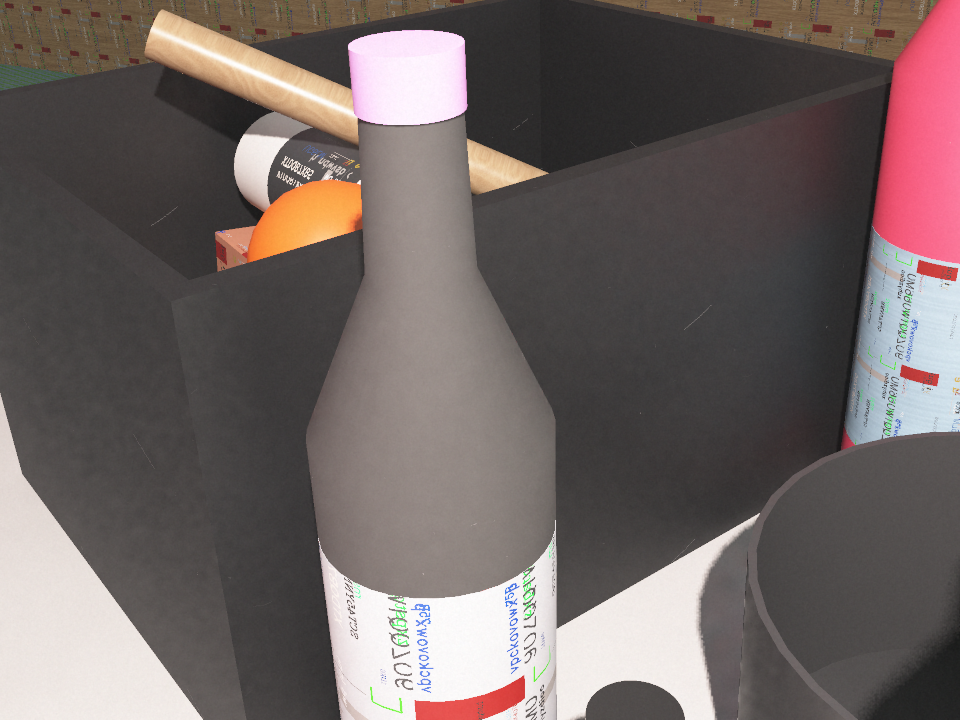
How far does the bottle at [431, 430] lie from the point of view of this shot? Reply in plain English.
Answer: The bottle at [431, 430] sits about 313 mm away.
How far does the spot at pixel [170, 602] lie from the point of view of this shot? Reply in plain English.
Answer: The spot at pixel [170, 602] sits about 475 mm away.
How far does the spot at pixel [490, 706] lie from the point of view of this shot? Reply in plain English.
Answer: The spot at pixel [490, 706] sits about 356 mm away.
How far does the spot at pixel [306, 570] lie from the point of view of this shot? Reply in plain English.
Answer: The spot at pixel [306, 570] sits about 427 mm away.
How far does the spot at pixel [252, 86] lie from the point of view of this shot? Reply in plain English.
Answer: The spot at pixel [252, 86] sits about 553 mm away.
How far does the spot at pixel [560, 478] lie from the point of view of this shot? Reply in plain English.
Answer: The spot at pixel [560, 478] sits about 498 mm away.
